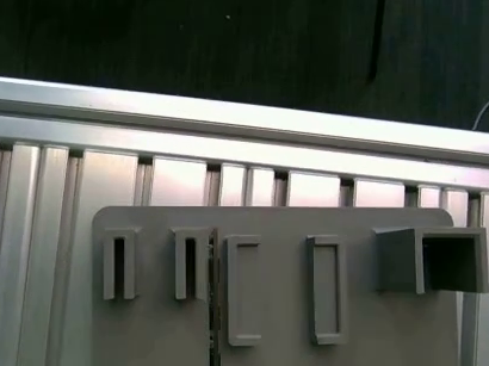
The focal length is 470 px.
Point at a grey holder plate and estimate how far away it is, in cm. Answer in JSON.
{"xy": [319, 343], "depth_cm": 25.2}
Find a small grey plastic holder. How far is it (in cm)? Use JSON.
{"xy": [416, 252], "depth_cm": 22.9}
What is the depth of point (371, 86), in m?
1.152
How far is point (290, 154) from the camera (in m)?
0.276
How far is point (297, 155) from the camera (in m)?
0.276
